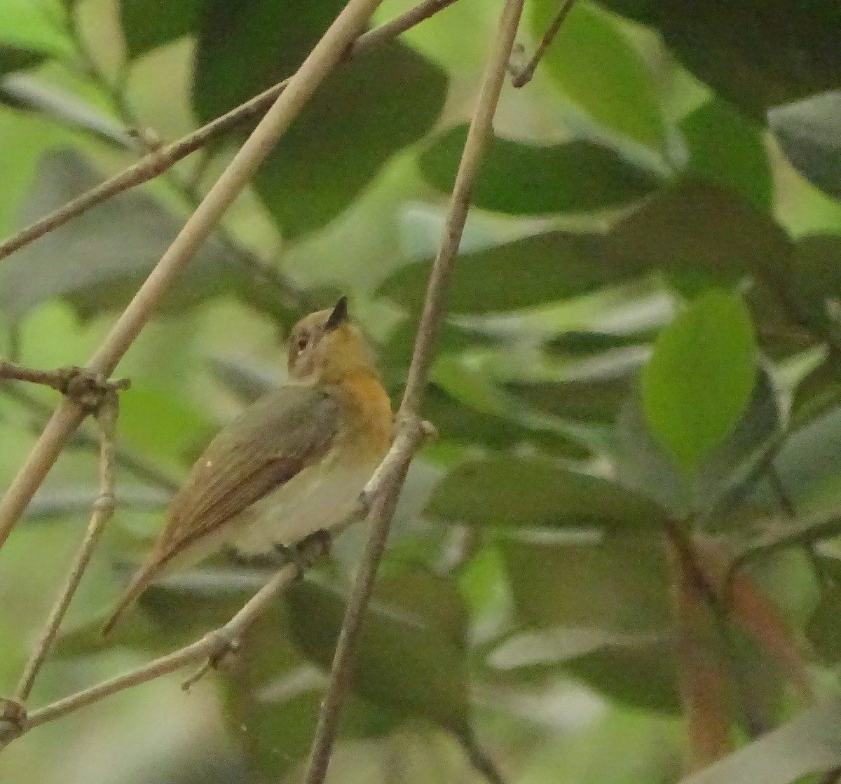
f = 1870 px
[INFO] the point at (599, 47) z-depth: 19.1 inches
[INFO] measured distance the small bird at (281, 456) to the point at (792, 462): 6.5 inches
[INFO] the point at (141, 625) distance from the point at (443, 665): 3.9 inches
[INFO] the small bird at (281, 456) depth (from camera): 22.2 inches
